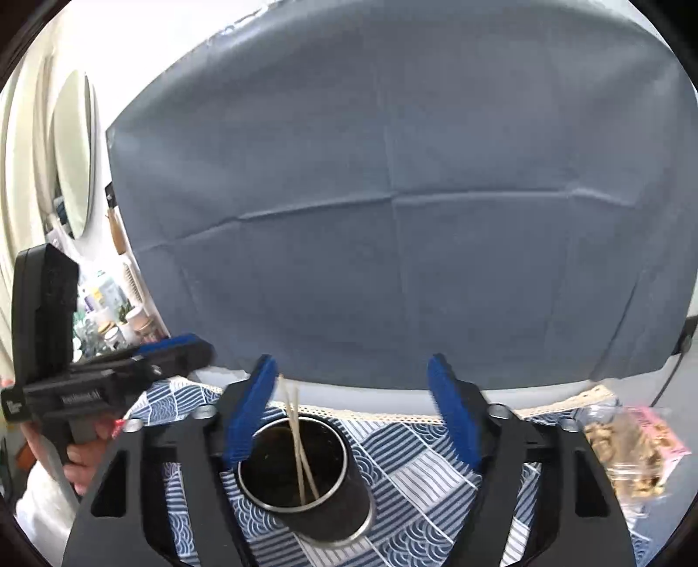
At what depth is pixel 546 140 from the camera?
0.626 feet

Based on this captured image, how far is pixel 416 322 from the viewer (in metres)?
0.346

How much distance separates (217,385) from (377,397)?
37.3cm

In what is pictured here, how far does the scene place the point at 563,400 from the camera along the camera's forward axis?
1.025 ft

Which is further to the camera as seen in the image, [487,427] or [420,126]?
[420,126]

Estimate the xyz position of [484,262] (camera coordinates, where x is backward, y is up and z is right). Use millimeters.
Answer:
(-280, 31, 157)

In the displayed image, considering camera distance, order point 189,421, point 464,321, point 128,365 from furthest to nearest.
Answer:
point 464,321, point 128,365, point 189,421

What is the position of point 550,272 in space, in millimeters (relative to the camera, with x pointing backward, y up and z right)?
(-257, 21, 245)

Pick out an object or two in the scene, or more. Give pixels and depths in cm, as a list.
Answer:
- creased grey sheet (415, 196): 26.9 cm

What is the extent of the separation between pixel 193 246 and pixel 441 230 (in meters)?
0.380

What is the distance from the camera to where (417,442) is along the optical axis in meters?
0.336

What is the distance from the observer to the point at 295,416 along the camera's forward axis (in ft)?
0.761

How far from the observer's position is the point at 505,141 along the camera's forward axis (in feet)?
0.686

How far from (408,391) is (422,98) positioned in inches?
16.45

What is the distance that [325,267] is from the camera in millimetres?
342

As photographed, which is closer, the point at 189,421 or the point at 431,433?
the point at 189,421

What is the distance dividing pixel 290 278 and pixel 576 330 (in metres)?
0.423

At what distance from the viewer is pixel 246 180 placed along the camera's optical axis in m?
0.313
